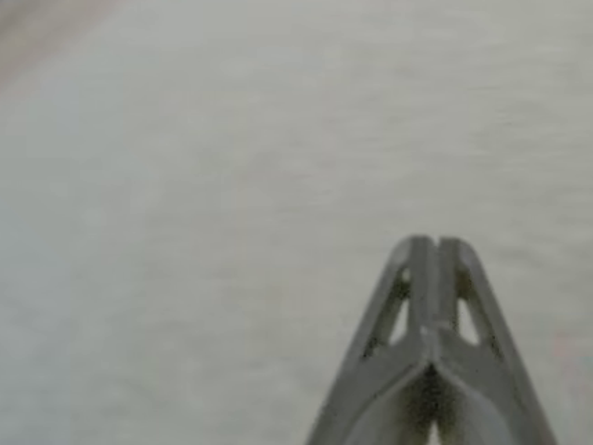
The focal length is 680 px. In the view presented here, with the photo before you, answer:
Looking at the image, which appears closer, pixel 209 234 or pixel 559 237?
pixel 559 237

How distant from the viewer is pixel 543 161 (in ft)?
0.587

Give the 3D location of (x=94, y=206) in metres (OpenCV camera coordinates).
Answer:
(-0.079, -0.007, 0.292)

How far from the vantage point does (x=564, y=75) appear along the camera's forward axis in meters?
0.194

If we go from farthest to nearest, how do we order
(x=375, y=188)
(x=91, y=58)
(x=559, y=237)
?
(x=91, y=58)
(x=375, y=188)
(x=559, y=237)

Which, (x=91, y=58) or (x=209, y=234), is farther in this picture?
(x=91, y=58)

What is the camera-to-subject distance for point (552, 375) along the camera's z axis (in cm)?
14.5

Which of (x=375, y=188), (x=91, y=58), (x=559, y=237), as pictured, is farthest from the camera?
(x=91, y=58)

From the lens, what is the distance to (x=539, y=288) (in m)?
0.159

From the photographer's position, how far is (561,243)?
0.531 feet

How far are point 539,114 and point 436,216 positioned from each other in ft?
0.144

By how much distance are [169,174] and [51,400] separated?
8.9 cm

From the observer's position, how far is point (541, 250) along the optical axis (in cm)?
16.4

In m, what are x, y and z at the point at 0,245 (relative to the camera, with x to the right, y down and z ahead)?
(-0.124, 0.009, 0.321)

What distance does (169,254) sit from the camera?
0.809 ft

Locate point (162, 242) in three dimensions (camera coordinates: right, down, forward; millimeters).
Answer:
(-46, 7, 253)

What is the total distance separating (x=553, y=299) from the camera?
0.155m

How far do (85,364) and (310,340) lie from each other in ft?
0.297

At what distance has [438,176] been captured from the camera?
197mm

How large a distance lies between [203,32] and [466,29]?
0.489 feet

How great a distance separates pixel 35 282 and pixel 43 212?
0.130ft

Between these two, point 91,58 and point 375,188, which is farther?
point 91,58

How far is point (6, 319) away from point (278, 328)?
13.5 centimetres
